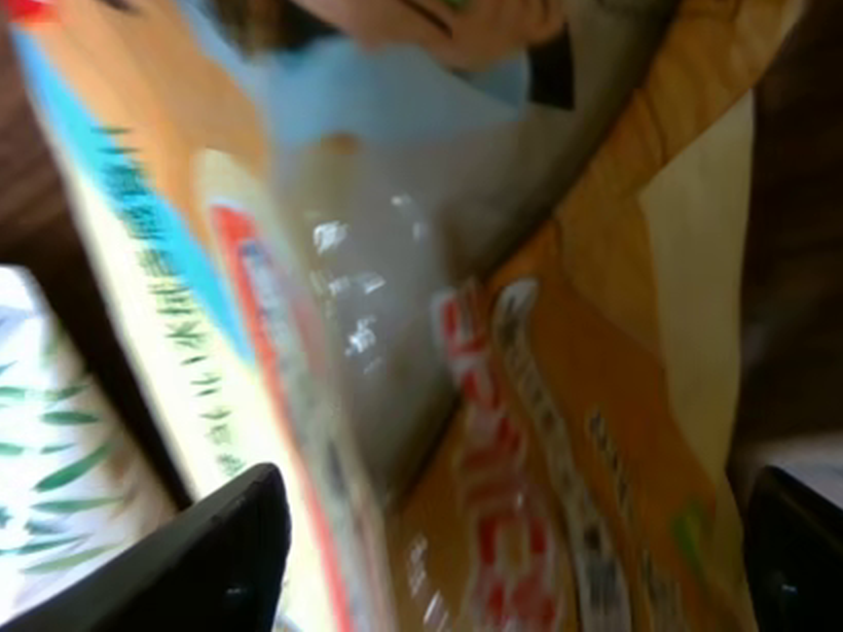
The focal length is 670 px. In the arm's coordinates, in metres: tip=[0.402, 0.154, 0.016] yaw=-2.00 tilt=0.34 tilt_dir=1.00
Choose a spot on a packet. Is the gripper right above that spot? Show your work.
Packet: at (13, 495)
Spot straight below the gripper: (557, 412)
Offset right in the picture ≈ -0.113 m
Offset up in the picture ≈ -0.033 m
Picture right, in the arm's axes = (cos(yaw), sin(yaw)) = (cos(-2.00), sin(-2.00)) = (-0.416, -0.909)
Picture up, in the arm's axes = (-sin(yaw), cos(yaw)) = (0.909, -0.416)
Move = offset right × picture right + offset up × picture up = -0.113 × (-0.416, -0.909) + (-0.033) × (0.909, -0.416) = (0.017, 0.116) m
Goal = tip + move = (0.402, 0.154) + (0.017, 0.116) = (0.419, 0.270) m
Length of the move = √(0.017² + 0.116²) = 0.117 m
Lined up (within 0.02 m)? 0.117 ≥ 0.02, so no
